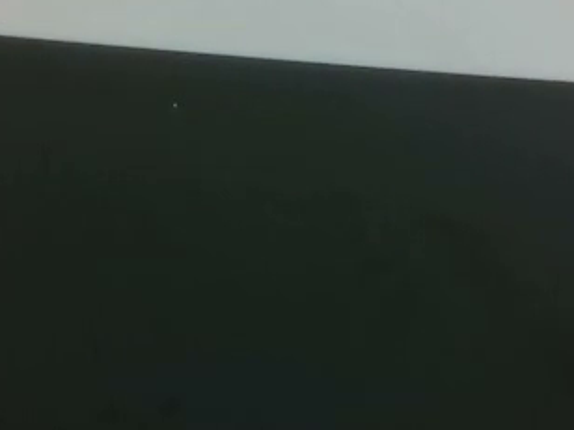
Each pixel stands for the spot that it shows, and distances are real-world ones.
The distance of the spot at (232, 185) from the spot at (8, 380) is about 14.2 cm.
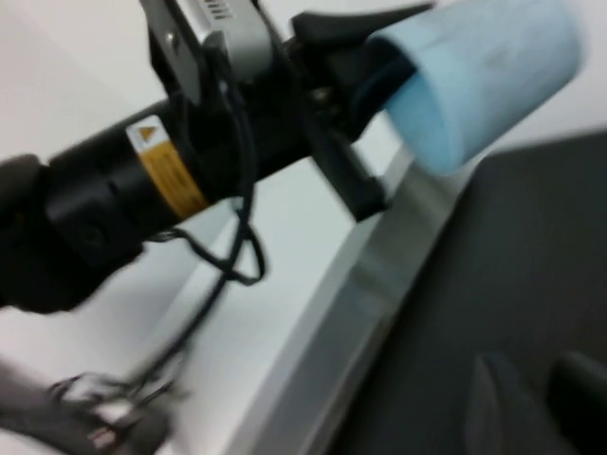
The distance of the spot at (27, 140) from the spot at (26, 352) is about 39.0 cm.
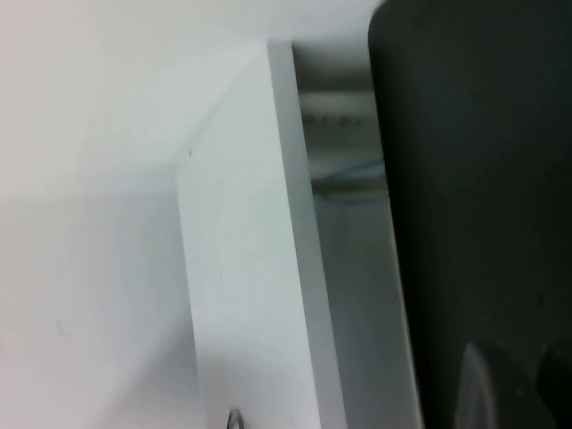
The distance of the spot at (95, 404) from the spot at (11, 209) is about 38.0 cm.
